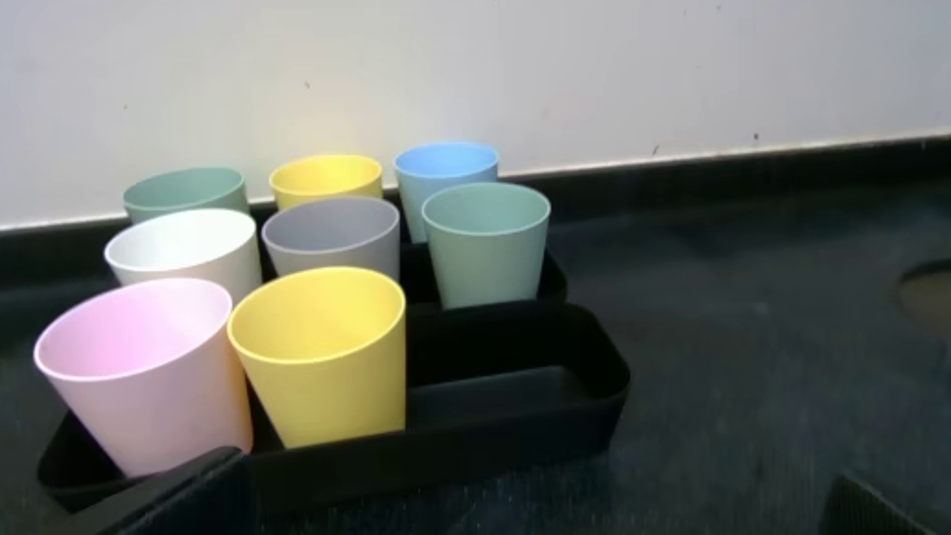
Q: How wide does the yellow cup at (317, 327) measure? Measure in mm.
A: 62 mm
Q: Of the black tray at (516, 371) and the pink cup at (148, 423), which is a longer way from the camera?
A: the black tray
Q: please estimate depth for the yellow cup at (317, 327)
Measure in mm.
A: 286 mm
